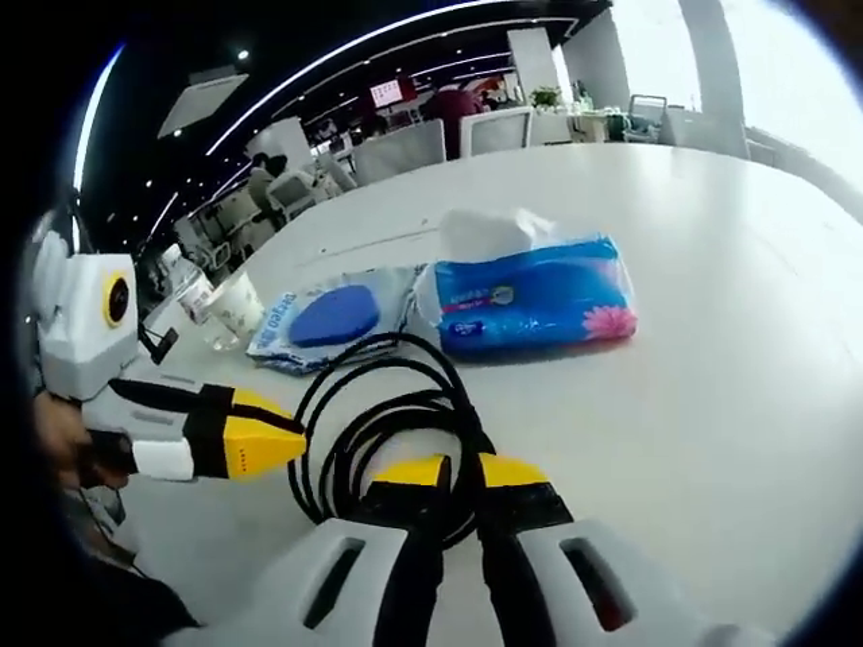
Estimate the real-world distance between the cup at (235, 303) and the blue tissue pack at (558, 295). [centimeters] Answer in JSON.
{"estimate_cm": 34.5}

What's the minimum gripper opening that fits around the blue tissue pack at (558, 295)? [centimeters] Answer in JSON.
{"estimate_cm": 6.4}

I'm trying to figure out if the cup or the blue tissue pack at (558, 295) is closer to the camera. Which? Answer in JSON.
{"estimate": "blue tissue pack"}

